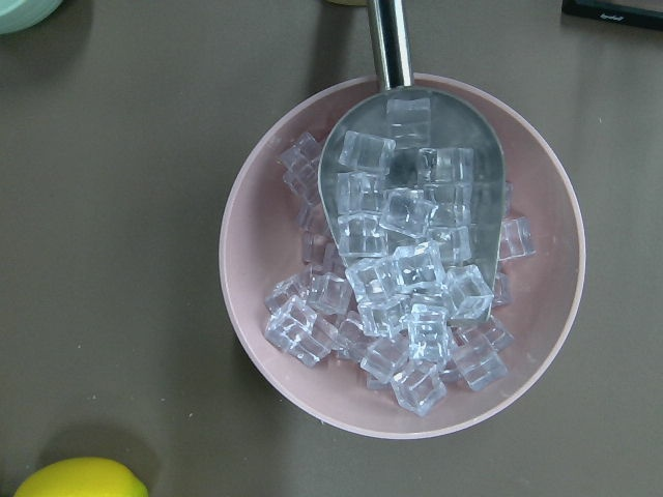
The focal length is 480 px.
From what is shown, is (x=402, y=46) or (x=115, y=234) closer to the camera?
(x=402, y=46)

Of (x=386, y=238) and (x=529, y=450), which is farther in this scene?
(x=529, y=450)

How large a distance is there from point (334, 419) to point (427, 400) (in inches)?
2.27

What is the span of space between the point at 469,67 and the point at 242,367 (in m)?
0.281

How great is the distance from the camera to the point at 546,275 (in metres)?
0.292

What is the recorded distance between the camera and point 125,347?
1.178ft

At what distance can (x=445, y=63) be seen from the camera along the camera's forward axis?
35.8cm

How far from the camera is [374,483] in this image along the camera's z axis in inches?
14.19

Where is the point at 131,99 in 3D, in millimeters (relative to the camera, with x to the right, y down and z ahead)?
(-150, -110, 357)

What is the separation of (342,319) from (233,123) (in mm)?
169

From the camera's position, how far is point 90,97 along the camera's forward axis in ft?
1.171

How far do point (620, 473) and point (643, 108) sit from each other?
0.276m

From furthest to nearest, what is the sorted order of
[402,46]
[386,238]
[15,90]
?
[15,90], [386,238], [402,46]

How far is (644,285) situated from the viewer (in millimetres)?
359

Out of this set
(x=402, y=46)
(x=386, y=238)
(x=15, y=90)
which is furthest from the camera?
(x=15, y=90)

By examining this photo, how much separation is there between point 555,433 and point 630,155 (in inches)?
8.50

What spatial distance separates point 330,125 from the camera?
11.45 inches

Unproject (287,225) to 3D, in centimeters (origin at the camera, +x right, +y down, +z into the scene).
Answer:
(-3.1, -1.5, 33.1)

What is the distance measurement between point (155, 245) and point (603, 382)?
0.351 meters

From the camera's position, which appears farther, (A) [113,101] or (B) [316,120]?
(A) [113,101]

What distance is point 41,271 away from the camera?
1.175 ft

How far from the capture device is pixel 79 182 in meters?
0.358

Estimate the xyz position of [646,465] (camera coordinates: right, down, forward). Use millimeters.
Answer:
(238, 166, 361)
